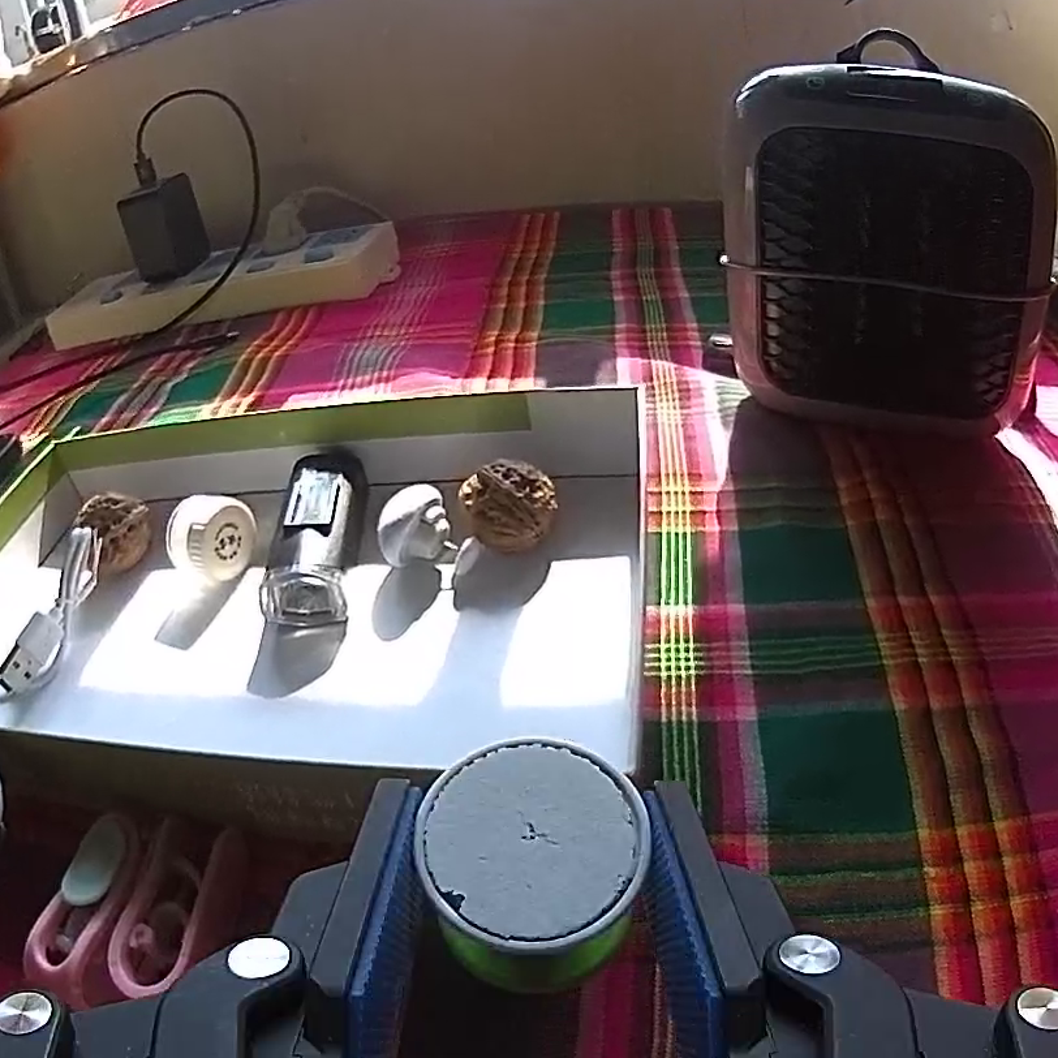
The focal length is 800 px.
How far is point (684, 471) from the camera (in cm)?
27.5
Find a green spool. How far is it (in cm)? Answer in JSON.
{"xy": [529, 876], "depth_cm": 10.5}
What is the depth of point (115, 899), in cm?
15.5
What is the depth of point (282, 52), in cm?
45.9
